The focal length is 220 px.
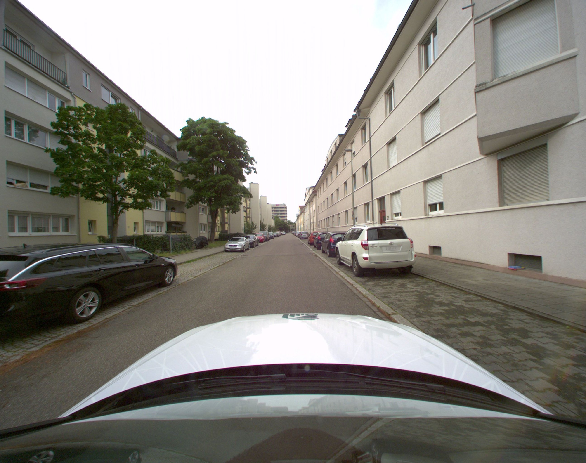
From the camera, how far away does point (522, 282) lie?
16.7ft

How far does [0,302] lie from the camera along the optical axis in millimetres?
3479

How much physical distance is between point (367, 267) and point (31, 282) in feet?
24.5

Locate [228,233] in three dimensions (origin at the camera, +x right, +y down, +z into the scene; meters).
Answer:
(-12.92, 0.60, 41.13)

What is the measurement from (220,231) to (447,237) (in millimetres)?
38662

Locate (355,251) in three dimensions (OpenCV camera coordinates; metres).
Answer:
(1.86, 0.67, 6.93)

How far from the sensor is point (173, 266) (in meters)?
7.44

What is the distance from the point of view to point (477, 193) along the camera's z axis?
22.7ft

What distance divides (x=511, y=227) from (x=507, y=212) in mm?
418

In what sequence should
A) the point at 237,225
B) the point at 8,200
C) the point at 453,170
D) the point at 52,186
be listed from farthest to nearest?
the point at 237,225, the point at 52,186, the point at 8,200, the point at 453,170

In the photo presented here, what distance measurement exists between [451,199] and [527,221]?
8.86 feet

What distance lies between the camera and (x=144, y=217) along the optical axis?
23640mm

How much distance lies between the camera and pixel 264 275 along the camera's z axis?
25.6 feet

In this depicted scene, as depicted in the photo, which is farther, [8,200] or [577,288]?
[8,200]

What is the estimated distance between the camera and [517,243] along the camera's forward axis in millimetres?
5760

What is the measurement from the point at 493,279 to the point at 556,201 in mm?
2137

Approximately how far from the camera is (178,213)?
96.8ft

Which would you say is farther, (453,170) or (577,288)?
(453,170)

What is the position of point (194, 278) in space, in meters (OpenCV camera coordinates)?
(-3.74, 1.74, 7.96)

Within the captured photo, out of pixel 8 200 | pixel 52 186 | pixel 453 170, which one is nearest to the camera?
pixel 453 170

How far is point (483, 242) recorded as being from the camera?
22.2ft

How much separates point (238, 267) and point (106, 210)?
16446mm
